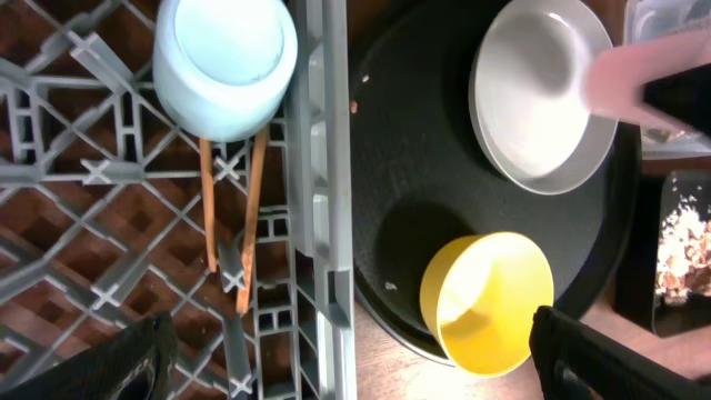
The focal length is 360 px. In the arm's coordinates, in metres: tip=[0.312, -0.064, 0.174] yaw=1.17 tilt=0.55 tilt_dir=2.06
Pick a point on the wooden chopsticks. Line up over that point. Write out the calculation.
Wooden chopsticks: pixel (251, 213)
Going straight down, the gripper lands at: (268, 238)
Error right in the picture ~ -0.012 m
Error up in the picture ~ 0.019 m
Picture right, in the arm's axes = (cos(yaw), sin(yaw)) = (cos(1.17), sin(1.17)) = (0.390, 0.921)
Picture up, in the arm's axes = (-sin(yaw), cos(yaw)) = (-0.921, 0.390)
Move = error right * picture right + error up * picture up = -0.012 * (0.390, 0.921) + 0.019 * (-0.921, 0.390) = (-0.022, -0.004) m
Target = tip + move = (0.312, -0.064) + (-0.022, -0.004) = (0.290, -0.068) m
Distance to move = sqrt((-0.022)**2 + (-0.004)**2) = 0.022 m
Lined up already (within 0.02 m)? 0.022 >= 0.02, so no
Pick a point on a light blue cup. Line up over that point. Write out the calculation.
Light blue cup: pixel (226, 61)
Going straight down, the gripper lands at: (268, 238)
Error right in the picture ~ -0.030 m
Error up in the picture ~ 0.089 m
Picture right, in the arm's axes = (cos(yaw), sin(yaw)) = (cos(1.17), sin(1.17)) = (0.390, 0.921)
Picture up, in the arm's axes = (-sin(yaw), cos(yaw)) = (-0.921, 0.390)
Move = error right * picture right + error up * picture up = -0.030 * (0.390, 0.921) + 0.089 * (-0.921, 0.390) = (-0.094, 0.007) m
Target = tip + move = (0.312, -0.064) + (-0.094, 0.007) = (0.218, -0.057) m
Distance to move = sqrt((-0.094)**2 + 0.007**2) = 0.094 m
Lined up already (within 0.02 m)? 0.094 >= 0.02, so no
